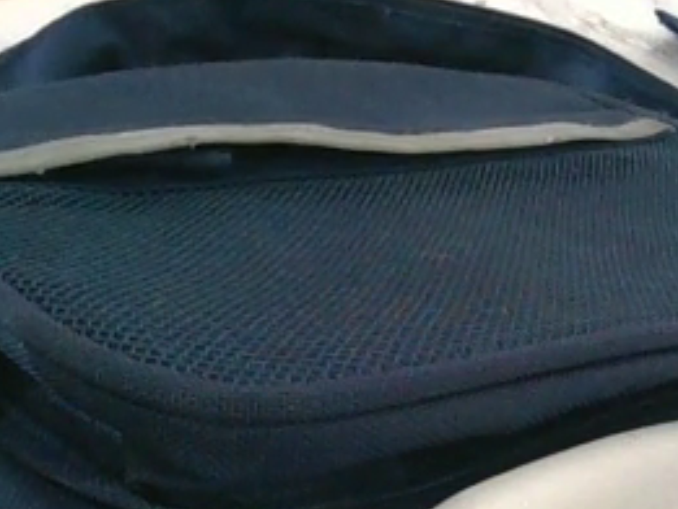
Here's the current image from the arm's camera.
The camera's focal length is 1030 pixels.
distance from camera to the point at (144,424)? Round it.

approx. 14 centimeters

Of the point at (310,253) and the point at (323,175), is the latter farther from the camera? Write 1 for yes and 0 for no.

1

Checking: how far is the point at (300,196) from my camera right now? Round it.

approx. 19 centimeters

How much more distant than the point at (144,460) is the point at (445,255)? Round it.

approx. 5 centimeters

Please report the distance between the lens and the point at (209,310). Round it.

approx. 15 centimeters

